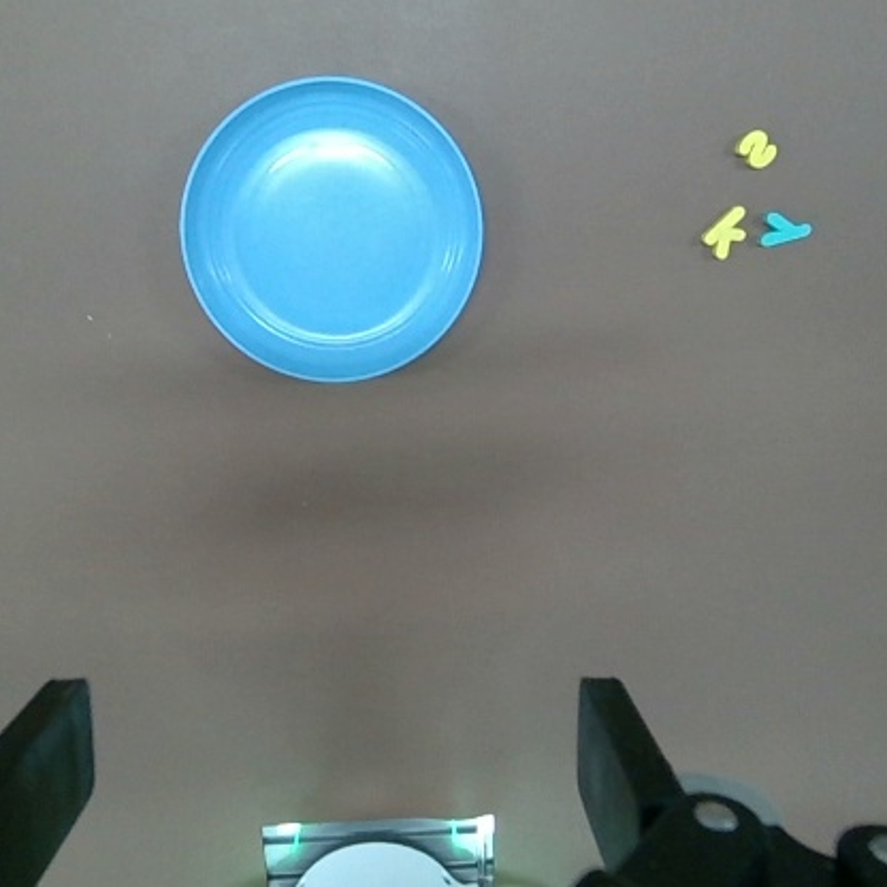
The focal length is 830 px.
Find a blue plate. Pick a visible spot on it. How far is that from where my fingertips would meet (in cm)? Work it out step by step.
Where the fingertips would meet: pixel (338, 697), depth ≈ 16.4 cm
Blue plate: pixel (329, 224), depth ≈ 55.8 cm
Ahead = object depth - fingertip depth = 55.8 - 16.4 = 39.4 cm
Right of the fingertips ≈ -3.1 cm
Down from the fingertips ≈ -17.0 cm
Total distance = √(ahead² + right² + down²) = √(39.4² + (-3.1)² + (-17.0)²) = 43.0 cm
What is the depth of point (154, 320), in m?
0.58
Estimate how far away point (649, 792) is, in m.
0.11
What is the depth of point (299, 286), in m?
0.57
